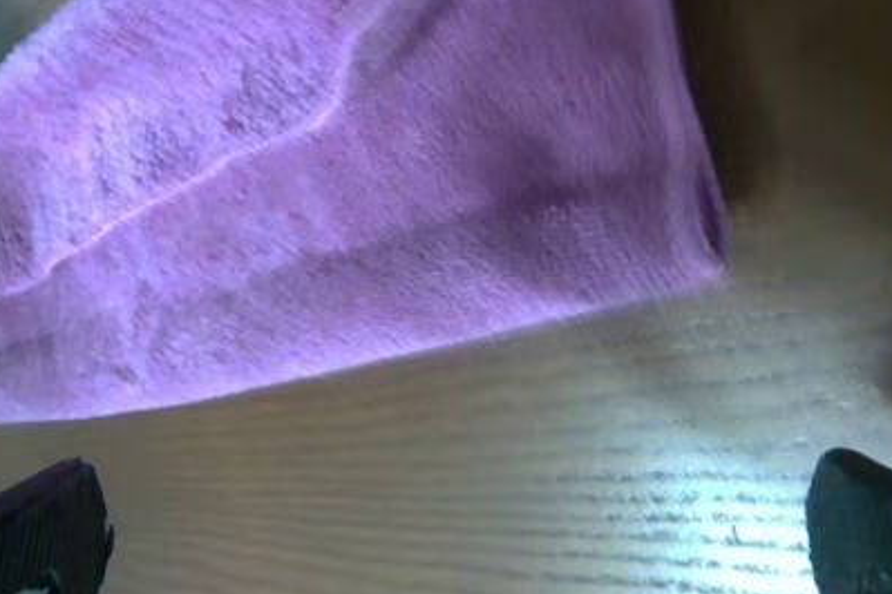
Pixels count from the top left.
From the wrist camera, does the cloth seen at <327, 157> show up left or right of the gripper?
Confirmed: left.

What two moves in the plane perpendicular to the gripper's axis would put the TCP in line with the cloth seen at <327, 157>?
Shift 26 millimetres to the left and 22 millimetres up.

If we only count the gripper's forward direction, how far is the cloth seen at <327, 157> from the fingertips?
83 millimetres.

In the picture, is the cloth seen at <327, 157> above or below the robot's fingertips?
In the picture, the cloth seen at <327, 157> is above the robot's fingertips.

